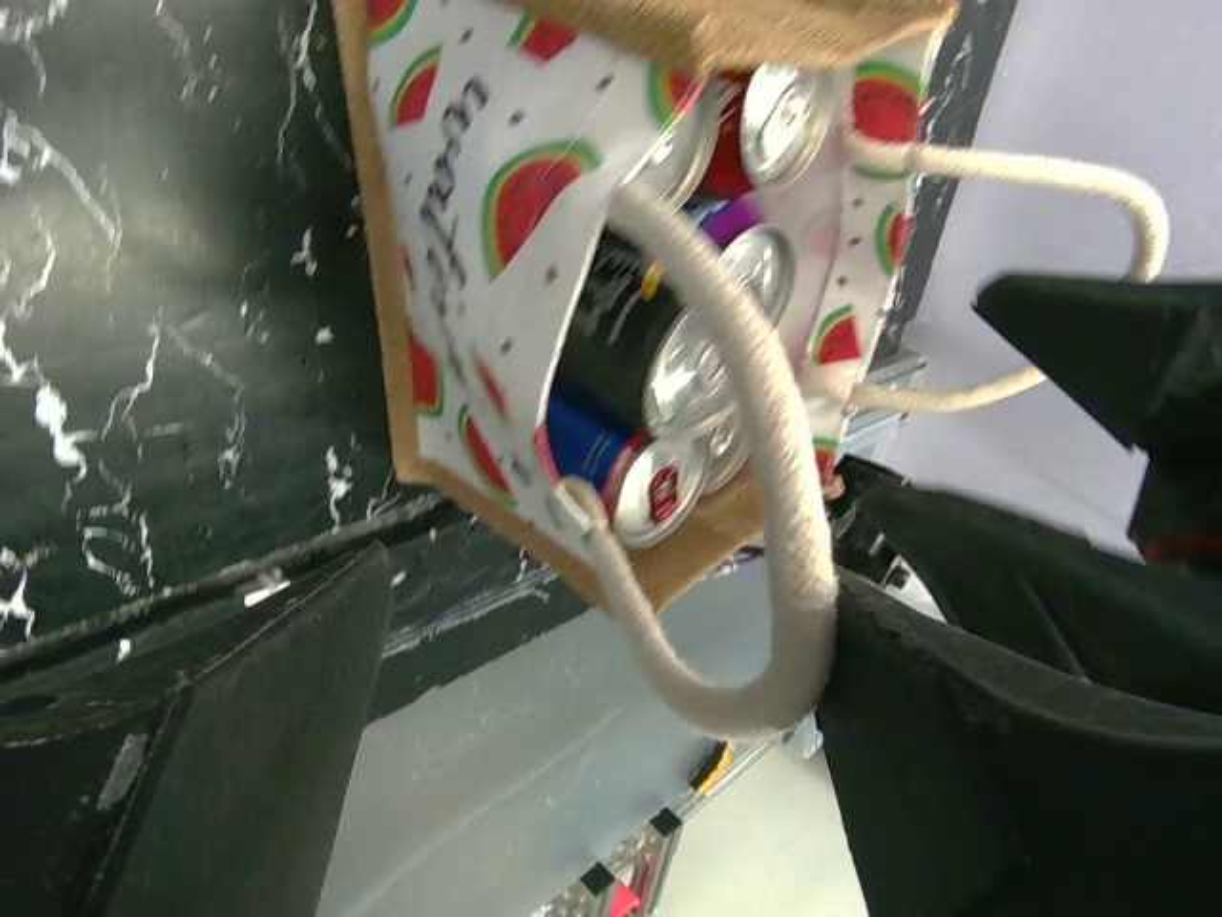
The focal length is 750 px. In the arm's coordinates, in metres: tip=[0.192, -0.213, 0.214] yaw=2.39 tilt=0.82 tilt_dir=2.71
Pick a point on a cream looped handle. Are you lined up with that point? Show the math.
Cream looped handle: pixel (766, 705)
Where the gripper would land if lowered vertically: (202, 284)
Offset right in the image ≈ 0.000 m
Offset up in the image ≈ -0.006 m
Image right, in the arm's axes = (cos(yaw), sin(yaw)) = (cos(2.39), sin(2.39)) = (-0.731, 0.683)
Image up, in the arm's axes = (-sin(yaw), cos(yaw)) = (-0.683, -0.731)
Move = offset right · image right + offset up · image up = 0.000 · (-0.731, 0.683) + (-0.006) · (-0.683, -0.731) = (0.004, 0.004) m
Target = tip + move = (0.192, -0.213) + (0.004, 0.004) = (0.196, -0.209) m
Length of the move = √(0.004² + 0.004²) = 0.006 m
Lined up (within 0.02 m)? 0.006 < 0.02, so yes
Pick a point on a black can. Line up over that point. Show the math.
Black can: pixel (638, 358)
Where the gripper would land if lowered vertically: (202, 284)
Offset right in the image ≈ 0.071 m
Offset up in the image ≈ -0.002 m
Image right, in the arm's axes = (cos(yaw), sin(yaw)) = (cos(2.39), sin(2.39)) = (-0.731, 0.683)
Image up, in the arm's axes = (-sin(yaw), cos(yaw)) = (-0.683, -0.731)
Move = offset right · image right + offset up · image up = 0.071 · (-0.731, 0.683) + (-0.002) · (-0.683, -0.731) = (-0.051, 0.050) m
Target = tip + move = (0.192, -0.213) + (-0.051, 0.050) = (0.141, -0.163) m
Length of the move = √((-0.051)² + 0.050²) = 0.071 m
Lined up to begin with (within 0.02 m)? 0.071 ≥ 0.02, so no
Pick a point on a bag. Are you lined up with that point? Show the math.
Bag: pixel (503, 115)
Where the gripper would land if lowered vertically: (202, 284)
Offset right in the image ≈ 0.066 m
Offset up in the image ≈ 0.058 m
Image right, in the arm's axes = (cos(yaw), sin(yaw)) = (cos(2.39), sin(2.39)) = (-0.731, 0.683)
Image up, in the arm's axes = (-sin(yaw), cos(yaw)) = (-0.683, -0.731)
Move = offset right · image right + offset up · image up = 0.066 · (-0.731, 0.683) + 0.058 · (-0.683, -0.731) = (-0.088, 0.003) m
Target = tip + move = (0.192, -0.213) + (-0.088, 0.003) = (0.104, -0.210) m
Length of the move = √((-0.088)² + 0.003²) = 0.088 m
Lined up (within 0.02 m)? 0.088 ≥ 0.02, so no
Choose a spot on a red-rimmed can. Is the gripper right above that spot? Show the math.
Red-rimmed can: pixel (778, 109)
Where the gripper would land if lowered vertically: (202, 284)
Offset right in the image ≈ 0.162 m
Offset up in the image ≈ 0.050 m
Image right, in the arm's axes = (cos(yaw), sin(yaw)) = (cos(2.39), sin(2.39)) = (-0.731, 0.683)
Image up, in the arm's axes = (-sin(yaw), cos(yaw)) = (-0.683, -0.731)
Move = offset right · image right + offset up · image up = 0.162 · (-0.731, 0.683) + 0.050 · (-0.683, -0.731) = (-0.153, 0.074) m
Target = tip + move = (0.192, -0.213) + (-0.153, 0.074) = (0.039, -0.139) m
Length of the move = √((-0.153)² + 0.074²) = 0.170 m
Lined up (within 0.02 m)? 0.170 ≥ 0.02, so no
